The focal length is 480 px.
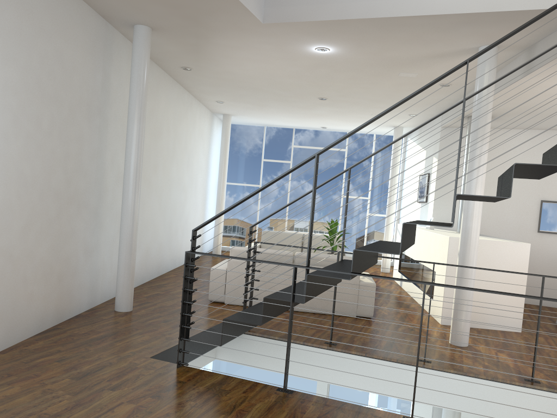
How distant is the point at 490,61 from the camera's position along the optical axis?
379 cm

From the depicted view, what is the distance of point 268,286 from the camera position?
4649mm

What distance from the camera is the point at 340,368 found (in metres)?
3.56

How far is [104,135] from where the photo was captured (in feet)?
13.4

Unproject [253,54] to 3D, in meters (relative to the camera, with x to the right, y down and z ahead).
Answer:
(-0.23, -1.58, 4.54)

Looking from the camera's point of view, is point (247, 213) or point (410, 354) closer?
point (410, 354)

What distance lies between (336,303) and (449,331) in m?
1.04

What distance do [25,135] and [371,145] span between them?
6.87 meters

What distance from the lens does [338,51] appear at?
4.25m

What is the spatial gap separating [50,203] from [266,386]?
6.40ft

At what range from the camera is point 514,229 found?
6165mm

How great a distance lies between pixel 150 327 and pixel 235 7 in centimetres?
246

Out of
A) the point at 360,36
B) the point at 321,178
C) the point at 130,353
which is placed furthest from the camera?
the point at 321,178

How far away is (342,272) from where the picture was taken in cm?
255

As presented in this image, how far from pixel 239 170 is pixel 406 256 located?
3.86 metres

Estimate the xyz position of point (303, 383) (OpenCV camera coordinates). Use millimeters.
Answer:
(467, 3059, 9090)

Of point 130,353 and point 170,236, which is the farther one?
point 170,236

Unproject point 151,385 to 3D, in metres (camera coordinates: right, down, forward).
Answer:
(-0.69, 0.89, 2.63)

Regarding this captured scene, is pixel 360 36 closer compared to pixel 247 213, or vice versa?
pixel 360 36

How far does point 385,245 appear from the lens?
9.85 ft

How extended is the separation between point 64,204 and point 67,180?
17 cm

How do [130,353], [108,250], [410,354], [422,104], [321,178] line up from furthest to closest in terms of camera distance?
[321,178] → [422,104] → [108,250] → [410,354] → [130,353]

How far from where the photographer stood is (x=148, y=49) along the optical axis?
404cm
